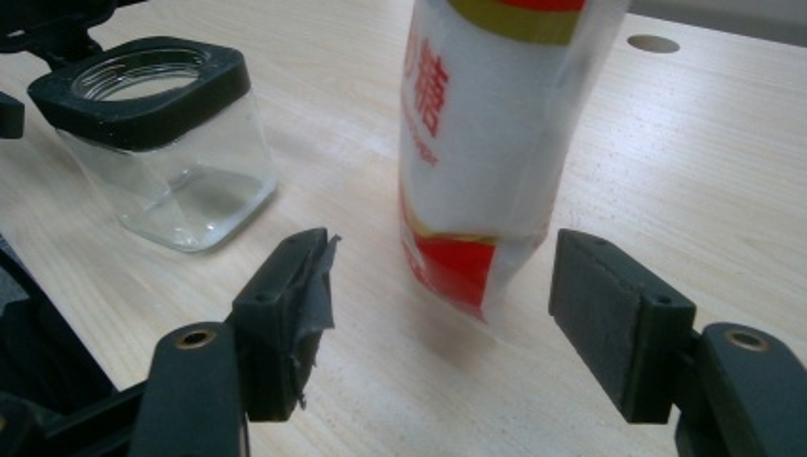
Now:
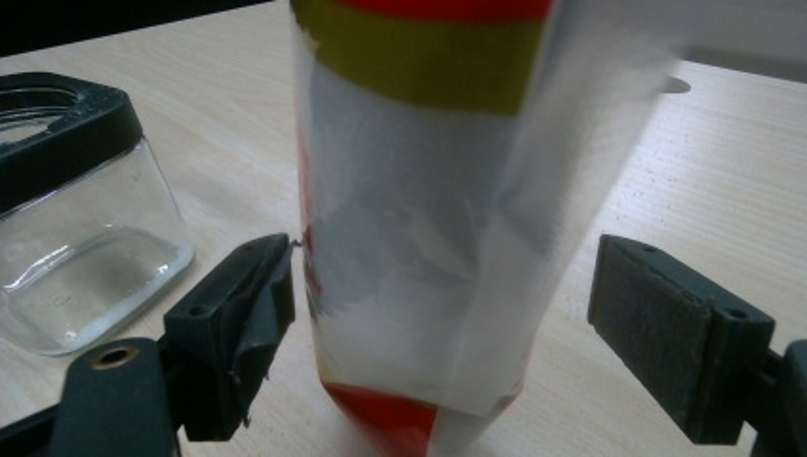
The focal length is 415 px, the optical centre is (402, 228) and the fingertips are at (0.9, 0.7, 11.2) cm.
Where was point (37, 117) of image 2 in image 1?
[166, 71]
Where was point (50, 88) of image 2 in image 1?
[177, 49]
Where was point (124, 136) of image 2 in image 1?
[241, 85]
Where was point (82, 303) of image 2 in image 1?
[198, 220]
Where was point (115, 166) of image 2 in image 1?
[235, 108]
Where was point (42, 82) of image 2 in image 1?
[171, 44]
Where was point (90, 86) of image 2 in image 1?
[209, 47]
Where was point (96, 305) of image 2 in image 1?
[208, 221]
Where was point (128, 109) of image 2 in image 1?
[244, 64]
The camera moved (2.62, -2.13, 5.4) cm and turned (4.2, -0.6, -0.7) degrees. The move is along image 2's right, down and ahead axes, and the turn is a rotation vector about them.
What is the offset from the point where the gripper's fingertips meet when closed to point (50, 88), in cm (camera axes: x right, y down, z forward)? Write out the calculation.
In image 1: (177, 49)
Lens distortion: small
With the camera's turn undone = (177, 49) rotated by (-4.2, 0.6, 0.7) degrees = (191, 82)
Shift in x = 191 - 50 = 141 px
Pixels from centre = 191 - 402 = -211 px
Depth = (focal length · move right - pixels from centre · move ahead) / shift = (415 · 2.62 - (-211) · 5.4) / 141 = (1087.3 - (-1139.4)) / 141 = 2226.7 / 141 = 15.8 cm
Right of the camera ≈ -13.6 cm
Down from the camera ≈ -5.4 cm
From the fingertips = (right, down, depth) - fingertips = (-13.6, -5.4, 15.8) - (0.9, 0.7, 11.2) = (-14.5, -6.1, 4.6) cm
Would the fingertips close on that exact spot? no
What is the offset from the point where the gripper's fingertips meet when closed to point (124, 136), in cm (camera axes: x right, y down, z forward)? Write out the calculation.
In image 1: (241, 85)
Lens distortion: small
With the camera's turn undone = (241, 85) rotated by (-4.2, 0.6, 0.7) degrees = (251, 117)
Shift in x = 251 - 124 = 127 px
Pixels from centre = 251 - 402 = -151 px
Depth = (focal length · move right - pixels from centre · move ahead) / shift = (415 · 2.62 - (-151) · 5.4) / 127 = (1087.3 - (-815.4)) / 127 = 1902.7 / 127 = 15.0 cm
Right of the camera ≈ -10.2 cm
Down from the camera ≈ -3.4 cm
From the fingertips = (right, down, depth) - fingertips = (-10.2, -3.4, 15.0) - (0.9, 0.7, 11.2) = (-11.1, -4.1, 3.8) cm
Would the fingertips close on that exact spot? no
